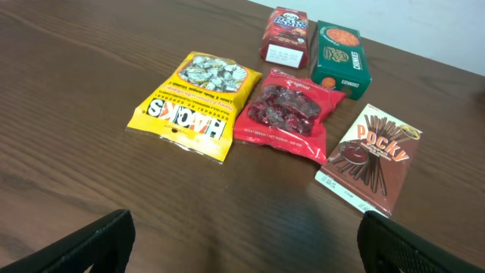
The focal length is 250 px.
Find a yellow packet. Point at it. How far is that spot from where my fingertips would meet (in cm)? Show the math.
Where the fingertips would meet: at (241, 223), depth ≈ 9.5 cm
Yellow packet: at (187, 113), depth ≈ 27.1 cm
Ahead = object depth - fingertip depth = 27.1 - 9.5 = 17.6 cm
Right of the fingertips ≈ -6.1 cm
Down from the fingertips ≈ -5.9 cm
Distance = √(ahead² + right² + down²) = √(17.6² + (-6.1)² + (-5.9)²) = 19.5 cm
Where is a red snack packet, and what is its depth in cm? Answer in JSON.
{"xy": [278, 122], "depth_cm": 27.4}
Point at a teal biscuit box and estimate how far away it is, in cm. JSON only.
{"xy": [339, 67], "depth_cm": 34.7}
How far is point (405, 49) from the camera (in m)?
0.547
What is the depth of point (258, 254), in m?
0.207
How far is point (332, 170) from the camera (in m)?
0.247
